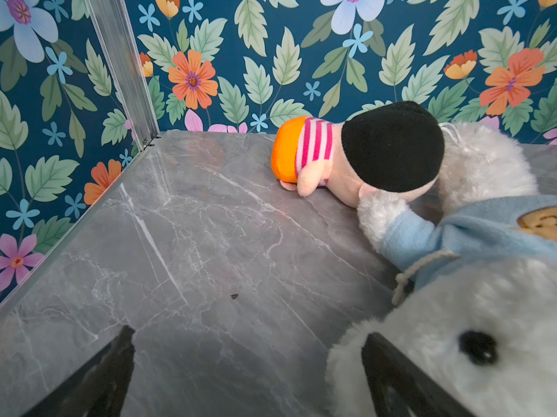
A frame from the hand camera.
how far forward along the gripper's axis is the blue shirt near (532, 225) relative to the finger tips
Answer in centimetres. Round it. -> 5 cm
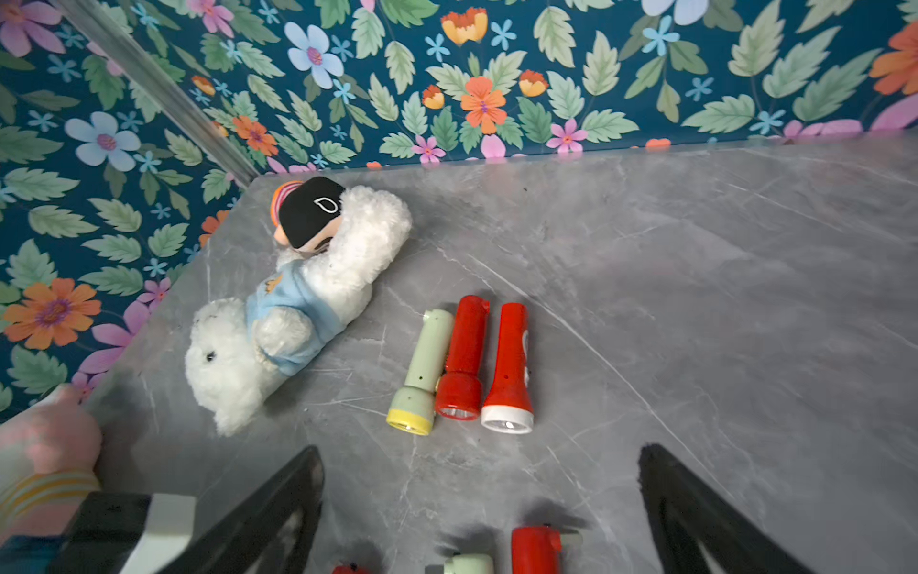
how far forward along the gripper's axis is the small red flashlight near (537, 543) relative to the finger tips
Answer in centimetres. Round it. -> 7 cm
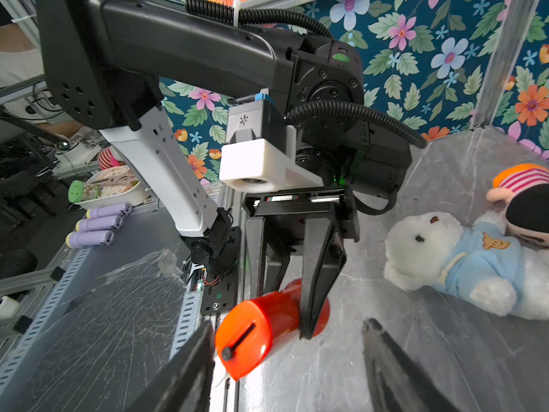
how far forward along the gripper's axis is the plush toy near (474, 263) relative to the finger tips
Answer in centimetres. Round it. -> 18 cm
